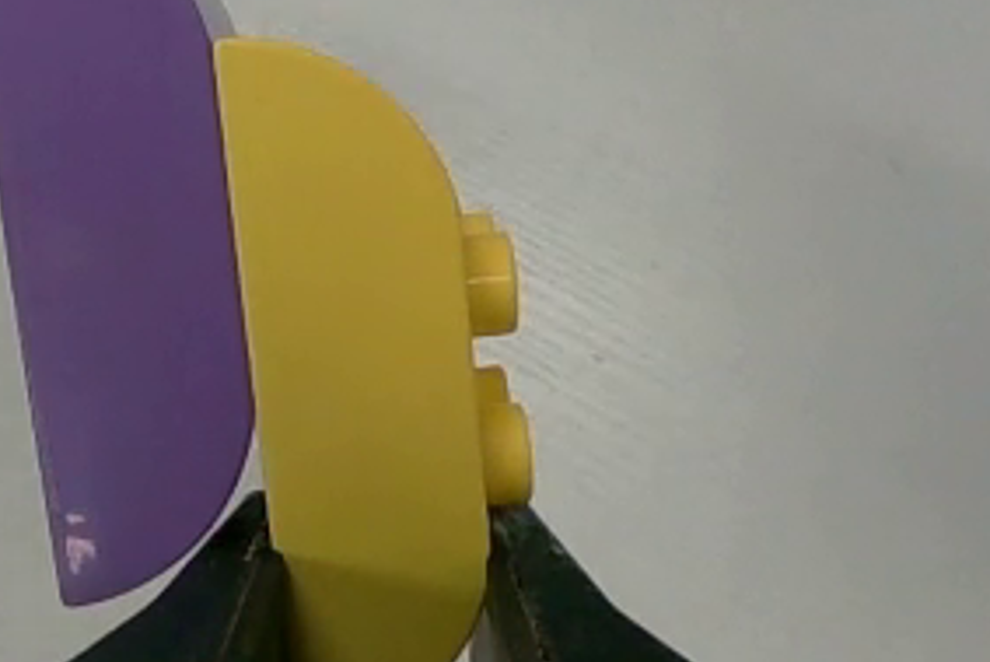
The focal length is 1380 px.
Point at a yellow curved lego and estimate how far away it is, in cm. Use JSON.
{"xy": [369, 281], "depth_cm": 11.8}
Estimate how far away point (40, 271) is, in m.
0.12
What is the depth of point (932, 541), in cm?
29.1
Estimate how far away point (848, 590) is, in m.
0.29
